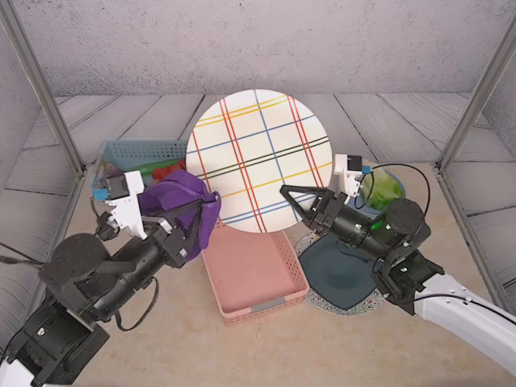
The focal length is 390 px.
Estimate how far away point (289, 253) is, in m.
0.959
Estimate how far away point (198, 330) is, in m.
0.896
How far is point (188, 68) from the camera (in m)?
1.025
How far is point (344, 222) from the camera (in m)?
0.622
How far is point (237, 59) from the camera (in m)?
1.003
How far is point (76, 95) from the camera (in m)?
1.082
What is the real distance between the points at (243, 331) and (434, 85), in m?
0.827
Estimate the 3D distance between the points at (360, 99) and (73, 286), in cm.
92.9
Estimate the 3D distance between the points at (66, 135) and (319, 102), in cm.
75.3
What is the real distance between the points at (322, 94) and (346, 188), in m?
0.518
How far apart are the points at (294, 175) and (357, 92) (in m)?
0.533
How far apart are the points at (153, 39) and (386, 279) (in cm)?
77.6
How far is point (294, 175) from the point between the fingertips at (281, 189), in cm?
3.4
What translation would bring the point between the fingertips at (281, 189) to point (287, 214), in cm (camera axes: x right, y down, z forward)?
0.9, 4.2, -0.8
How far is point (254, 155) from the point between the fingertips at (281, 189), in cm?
7.7
